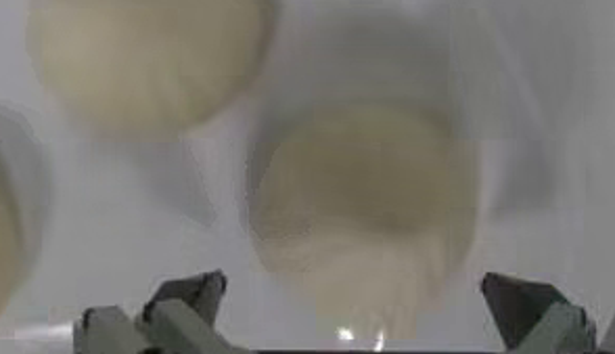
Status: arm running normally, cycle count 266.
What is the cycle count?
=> The cycle count is 266.
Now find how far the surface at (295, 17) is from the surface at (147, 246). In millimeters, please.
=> 102 millimetres
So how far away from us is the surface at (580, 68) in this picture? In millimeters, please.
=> 284 millimetres
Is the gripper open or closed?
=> It's open.
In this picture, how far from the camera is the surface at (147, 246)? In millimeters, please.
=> 259 millimetres
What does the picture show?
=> A blurry close-up of pale, rounded, dough-like items on a light grey surface, with dark gripper fingers at the bottom edge.
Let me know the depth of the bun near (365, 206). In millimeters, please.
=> 265 millimetres
